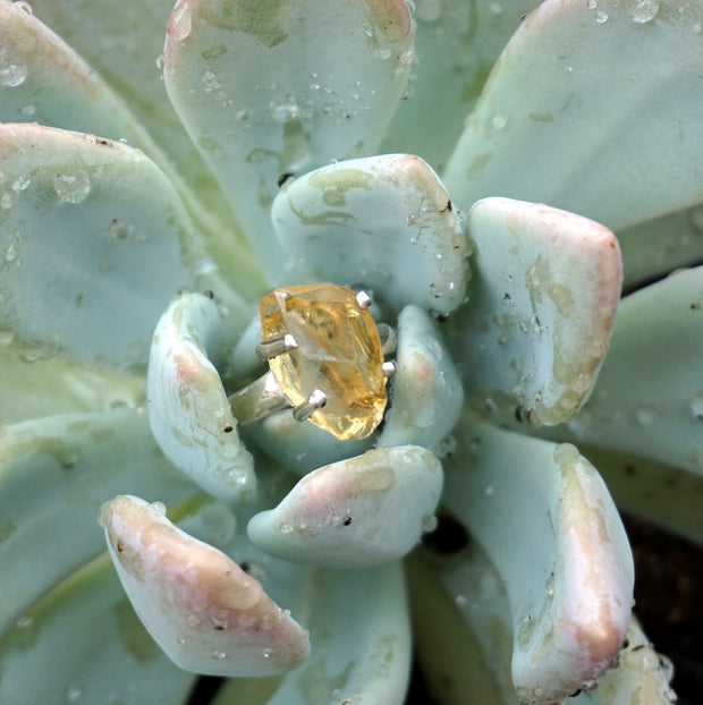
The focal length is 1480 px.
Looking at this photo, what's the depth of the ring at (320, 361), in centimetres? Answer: About 13.2 centimetres
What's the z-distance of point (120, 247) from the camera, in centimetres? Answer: About 14.4 centimetres
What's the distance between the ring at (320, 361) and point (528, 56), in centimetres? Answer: About 3.7 centimetres
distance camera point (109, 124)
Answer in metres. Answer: About 0.149 metres
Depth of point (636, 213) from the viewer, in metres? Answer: About 0.149 metres
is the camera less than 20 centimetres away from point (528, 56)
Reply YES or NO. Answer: YES
